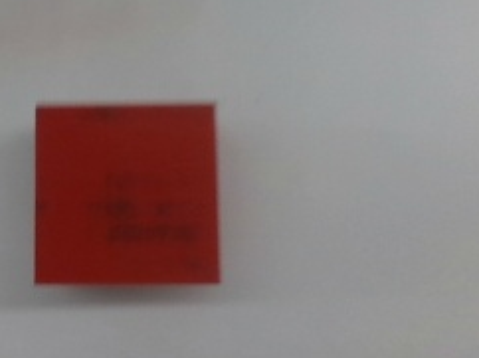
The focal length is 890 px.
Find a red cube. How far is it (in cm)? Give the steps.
Pixel: (127, 194)
Edges: (34, 194), (216, 194)
Size in pixels = 216 − 34 = 182 px
Physical size ≈ 5.3 cm
Depth = focal length × physical size ÷ size in pixels = 890 × 5.3 ÷ 182 = 25.9 cm
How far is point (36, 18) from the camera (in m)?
0.300
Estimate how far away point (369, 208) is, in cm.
29.0
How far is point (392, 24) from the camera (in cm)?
29.5
